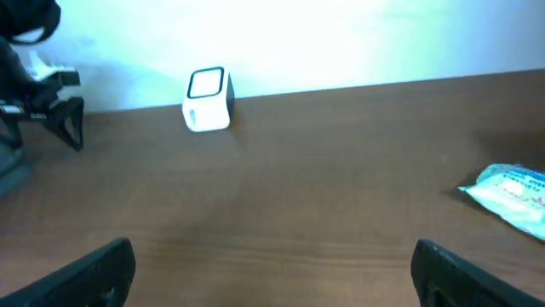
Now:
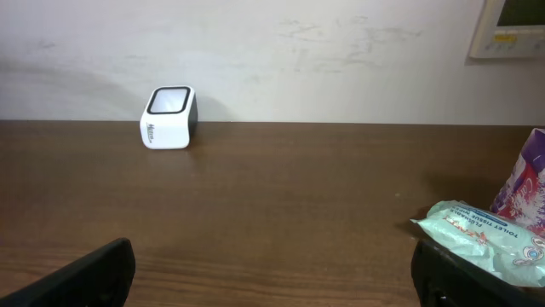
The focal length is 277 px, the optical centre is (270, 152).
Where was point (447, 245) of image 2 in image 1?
[499, 211]
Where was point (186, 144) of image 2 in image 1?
[228, 124]
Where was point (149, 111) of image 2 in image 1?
[189, 96]
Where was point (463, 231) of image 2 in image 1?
[518, 197]
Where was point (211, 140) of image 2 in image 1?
[250, 117]
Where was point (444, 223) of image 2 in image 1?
[495, 189]
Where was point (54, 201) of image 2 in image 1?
[123, 188]
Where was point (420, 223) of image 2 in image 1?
[468, 190]
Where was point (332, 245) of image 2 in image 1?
[377, 215]
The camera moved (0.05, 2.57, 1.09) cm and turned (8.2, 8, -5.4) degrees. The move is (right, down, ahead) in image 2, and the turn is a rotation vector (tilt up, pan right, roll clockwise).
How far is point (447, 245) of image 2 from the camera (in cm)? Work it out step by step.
In image 1: (499, 211)
Lens distortion: small
Without the rotation = (499, 211) rotated by (-8.2, -8, 5.4) degrees = (441, 265)
Shift in y = 265 - 245 = 20 px
Pixels from centre = 265 - 152 = 113 px
Depth = (focal length × move down - pixels from centre × move ahead) / shift = (277 × 2.57 - 113 × 1.09) / 20 = (711.89 - 123.17) / 20 = 588.72 / 20 = 29.4 cm
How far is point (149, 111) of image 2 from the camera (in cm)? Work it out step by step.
In image 1: (189, 96)
Lens distortion: small
Without the rotation = (189, 96) rotated by (-8.2, -8, 5.4) degrees = (151, 125)
Shift in y = 125 - 111 = 14 px
Pixels from centre = 125 - 152 = -27 px
Depth = (focal length × move down - pixels from centre × move ahead) / shift = (277 × 2.57 - (-27) × 1.09) / 14 = (711.89 - (-29.43)) / 14 = 741.32 / 14 = 53.0 cm
